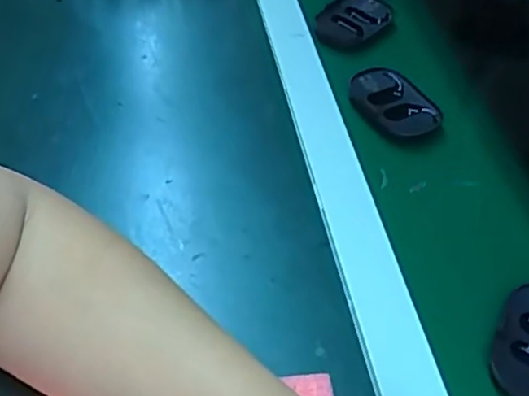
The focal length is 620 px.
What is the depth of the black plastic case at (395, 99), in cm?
54.0
